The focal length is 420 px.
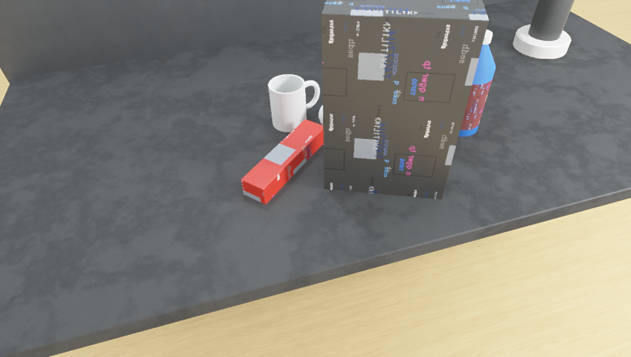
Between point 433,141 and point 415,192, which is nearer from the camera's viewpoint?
point 433,141

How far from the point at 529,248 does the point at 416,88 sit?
1.086m

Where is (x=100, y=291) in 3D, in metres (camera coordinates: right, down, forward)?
(-0.288, 0.151, 0.570)

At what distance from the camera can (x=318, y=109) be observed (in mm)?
863

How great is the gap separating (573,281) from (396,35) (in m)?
1.169

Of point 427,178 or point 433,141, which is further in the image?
point 427,178

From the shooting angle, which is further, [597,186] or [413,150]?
[597,186]

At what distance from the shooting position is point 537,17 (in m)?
0.964

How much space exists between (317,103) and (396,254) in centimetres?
39.5

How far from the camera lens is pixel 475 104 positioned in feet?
2.429

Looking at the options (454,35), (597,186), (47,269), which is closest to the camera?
(454,35)

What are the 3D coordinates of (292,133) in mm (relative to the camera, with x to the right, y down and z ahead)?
(-40, -80, 752)

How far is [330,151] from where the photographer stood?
64.0 cm

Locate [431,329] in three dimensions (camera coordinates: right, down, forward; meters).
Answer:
(0.330, 0.428, 1.206)

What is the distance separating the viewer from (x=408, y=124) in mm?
586

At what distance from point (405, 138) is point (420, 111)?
4.9 cm

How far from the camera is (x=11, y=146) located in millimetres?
800

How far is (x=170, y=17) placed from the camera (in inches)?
39.29

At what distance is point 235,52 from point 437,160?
2.091ft

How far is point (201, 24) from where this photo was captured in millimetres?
1028

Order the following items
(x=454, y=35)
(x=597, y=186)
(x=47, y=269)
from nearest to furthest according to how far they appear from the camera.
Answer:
(x=454, y=35), (x=47, y=269), (x=597, y=186)

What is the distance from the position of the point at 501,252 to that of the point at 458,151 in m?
0.778

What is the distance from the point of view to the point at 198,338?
3.944 feet
